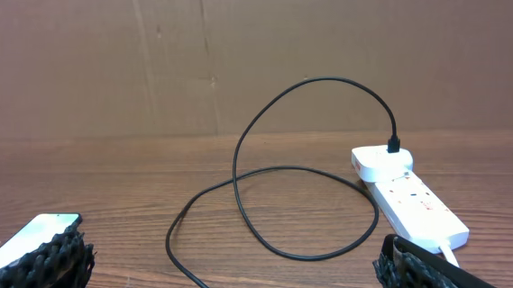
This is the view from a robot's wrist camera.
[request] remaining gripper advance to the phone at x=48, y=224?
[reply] 0.251 meters.
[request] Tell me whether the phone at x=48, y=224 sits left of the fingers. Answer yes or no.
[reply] Yes.
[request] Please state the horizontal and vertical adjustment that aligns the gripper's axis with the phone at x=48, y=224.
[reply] 0.273 meters to the left / 0.208 meters down.
